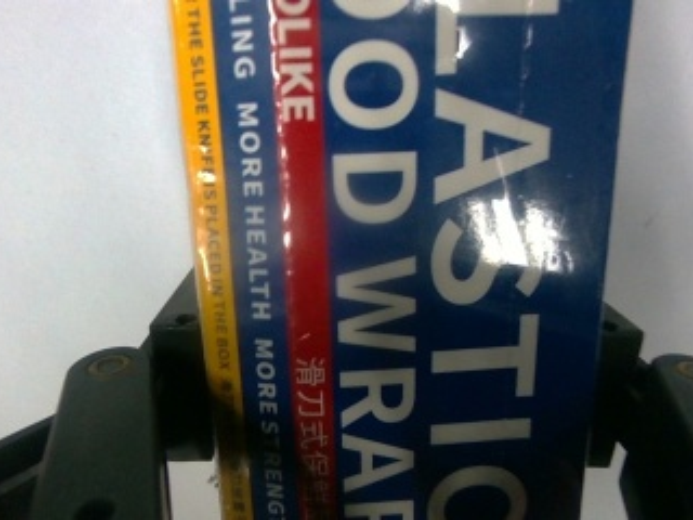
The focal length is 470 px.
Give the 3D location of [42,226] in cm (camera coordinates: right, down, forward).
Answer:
(-7.2, -0.8, 10.8)

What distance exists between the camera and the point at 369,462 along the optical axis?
62 mm

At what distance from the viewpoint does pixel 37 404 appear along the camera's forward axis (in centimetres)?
12.0

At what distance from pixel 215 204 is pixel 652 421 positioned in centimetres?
6.2

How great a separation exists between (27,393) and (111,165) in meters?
0.065

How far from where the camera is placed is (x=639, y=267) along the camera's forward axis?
11.8cm

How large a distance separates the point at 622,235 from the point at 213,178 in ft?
0.339

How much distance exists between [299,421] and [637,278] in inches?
3.89

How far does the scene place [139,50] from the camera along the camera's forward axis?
0.328 feet

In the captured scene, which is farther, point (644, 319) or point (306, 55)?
point (644, 319)

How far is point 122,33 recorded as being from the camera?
99 millimetres

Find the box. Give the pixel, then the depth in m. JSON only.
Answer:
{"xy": [451, 250], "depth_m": 0.055}

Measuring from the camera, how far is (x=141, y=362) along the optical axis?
0.063m

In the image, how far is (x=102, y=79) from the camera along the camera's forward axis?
101 mm

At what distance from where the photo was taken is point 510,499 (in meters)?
0.065

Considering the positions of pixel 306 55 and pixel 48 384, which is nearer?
pixel 306 55

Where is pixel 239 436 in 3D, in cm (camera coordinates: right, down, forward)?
(-1.4, 2.3, 6.0)
